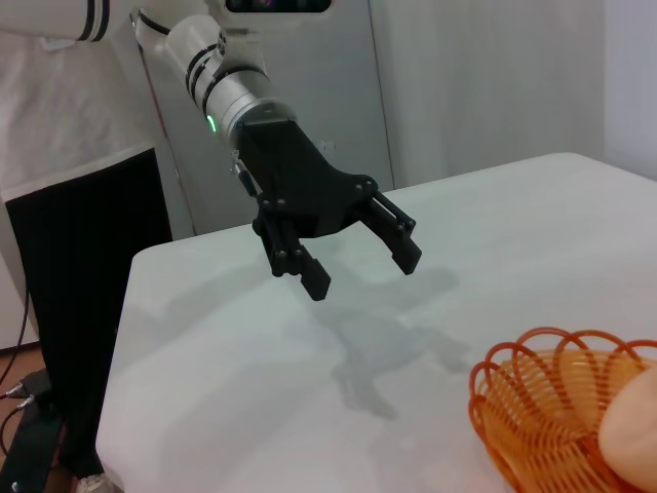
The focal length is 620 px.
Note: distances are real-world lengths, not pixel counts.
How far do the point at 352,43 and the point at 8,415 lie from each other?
1.41 meters

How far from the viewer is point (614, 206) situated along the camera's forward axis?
674mm

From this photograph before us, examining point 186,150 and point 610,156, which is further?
point 186,150

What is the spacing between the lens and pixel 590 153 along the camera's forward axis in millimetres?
934

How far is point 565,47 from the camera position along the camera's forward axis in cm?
93.6

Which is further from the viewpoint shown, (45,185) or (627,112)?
(45,185)

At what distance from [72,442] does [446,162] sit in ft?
3.55

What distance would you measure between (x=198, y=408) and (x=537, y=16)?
0.83 meters

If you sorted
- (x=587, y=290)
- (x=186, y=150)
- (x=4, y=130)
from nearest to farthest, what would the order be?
(x=587, y=290) → (x=4, y=130) → (x=186, y=150)

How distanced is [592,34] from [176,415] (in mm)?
751

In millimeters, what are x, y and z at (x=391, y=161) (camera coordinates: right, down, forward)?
(180, -278, 2000)

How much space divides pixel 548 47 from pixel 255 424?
0.80m

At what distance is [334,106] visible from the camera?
192.5 centimetres

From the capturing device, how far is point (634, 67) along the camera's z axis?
2.534ft

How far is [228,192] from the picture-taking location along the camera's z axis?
195.1 centimetres

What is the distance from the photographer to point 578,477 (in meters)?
0.29

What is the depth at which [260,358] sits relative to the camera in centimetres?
49.8

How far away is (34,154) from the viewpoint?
1.07 m

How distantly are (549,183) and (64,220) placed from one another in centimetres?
87.0

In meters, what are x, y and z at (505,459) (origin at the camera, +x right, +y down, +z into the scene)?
(0.070, 0.087, 0.258)

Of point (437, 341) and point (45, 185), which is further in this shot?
point (45, 185)

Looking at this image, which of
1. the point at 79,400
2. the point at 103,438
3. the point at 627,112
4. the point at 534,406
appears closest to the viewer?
the point at 534,406

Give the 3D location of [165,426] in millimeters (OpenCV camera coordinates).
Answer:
(-118, 125, 437)
